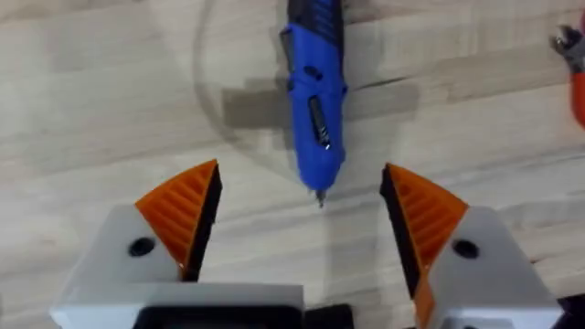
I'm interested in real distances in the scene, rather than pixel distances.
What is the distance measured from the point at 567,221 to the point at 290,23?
420 millimetres

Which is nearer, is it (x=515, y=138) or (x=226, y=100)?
(x=226, y=100)

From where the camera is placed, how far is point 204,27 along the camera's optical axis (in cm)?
29.8

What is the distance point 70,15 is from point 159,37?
0.240 feet

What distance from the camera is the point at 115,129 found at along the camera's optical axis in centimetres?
32.4

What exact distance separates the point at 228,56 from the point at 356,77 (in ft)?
0.406

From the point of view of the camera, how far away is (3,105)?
1.004ft

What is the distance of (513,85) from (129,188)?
412 millimetres

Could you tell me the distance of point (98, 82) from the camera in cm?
30.7

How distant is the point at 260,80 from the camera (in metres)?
0.319

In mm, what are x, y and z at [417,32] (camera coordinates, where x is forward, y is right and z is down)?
(317, 114, -120)

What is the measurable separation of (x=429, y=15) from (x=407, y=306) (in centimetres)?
36.1

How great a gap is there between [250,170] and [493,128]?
0.869 ft

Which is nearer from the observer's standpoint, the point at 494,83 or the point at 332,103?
the point at 332,103

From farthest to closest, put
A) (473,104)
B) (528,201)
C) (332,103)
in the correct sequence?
(528,201) > (473,104) > (332,103)

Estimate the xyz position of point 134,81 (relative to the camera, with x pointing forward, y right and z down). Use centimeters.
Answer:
(30.9, -15.0, -7.2)

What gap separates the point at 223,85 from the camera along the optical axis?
31.8 cm

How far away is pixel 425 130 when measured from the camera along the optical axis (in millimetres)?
355

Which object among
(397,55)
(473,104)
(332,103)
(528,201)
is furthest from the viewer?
(528,201)

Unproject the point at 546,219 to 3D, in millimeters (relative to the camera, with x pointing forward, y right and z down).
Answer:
(416, 311, 75)

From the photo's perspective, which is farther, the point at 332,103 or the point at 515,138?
the point at 515,138

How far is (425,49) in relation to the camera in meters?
0.324

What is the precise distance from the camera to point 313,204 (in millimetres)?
376
